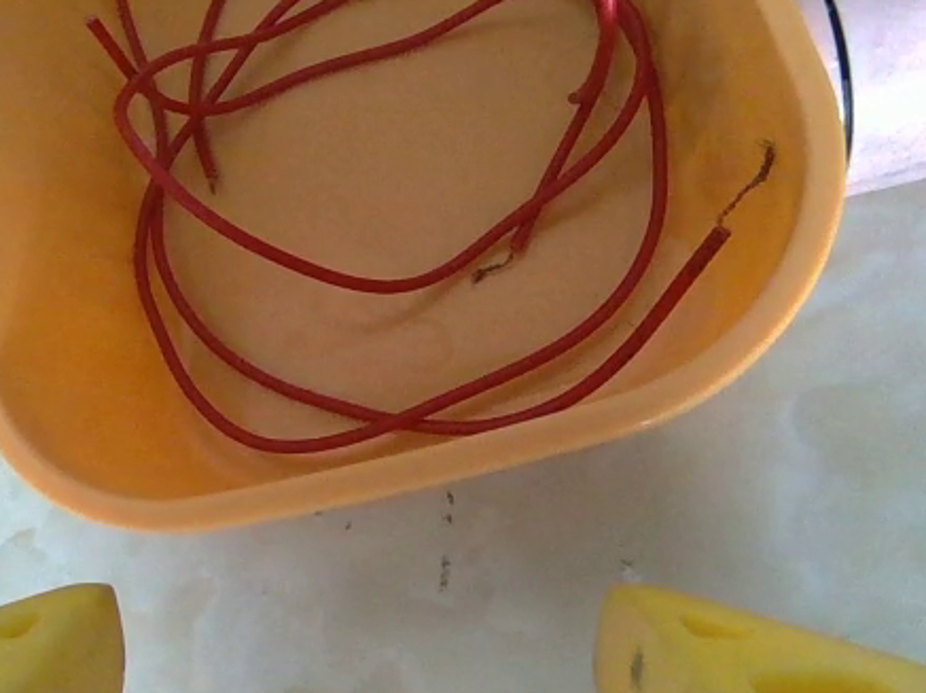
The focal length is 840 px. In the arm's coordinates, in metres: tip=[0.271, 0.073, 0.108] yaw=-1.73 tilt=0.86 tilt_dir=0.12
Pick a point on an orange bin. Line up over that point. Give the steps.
Orange bin: at (380, 166)
Spot straight below the gripper: (495, 627)
Gap right in the image ≈ -0.022 m
Gap up in the image ≈ 0.116 m
Image right, in the arm's axes = (cos(yaw), sin(yaw)) = (cos(-1.73), sin(-1.73)) = (-0.159, -0.987)
Image up, in the arm's axes = (-sin(yaw), cos(yaw)) = (0.987, -0.159)
Move = gap right × image right + gap up × image up = -0.022 × (-0.159, -0.987) + 0.116 × (0.987, -0.159) = (0.118, 0.003) m
Goal = tip + move = (0.271, 0.073) + (0.118, 0.003) = (0.389, 0.076) m
Length of the move = √(0.118² + 0.003²) = 0.118 m
Lined up before moving (within 0.02 m)? 0.118 ≥ 0.02, so no
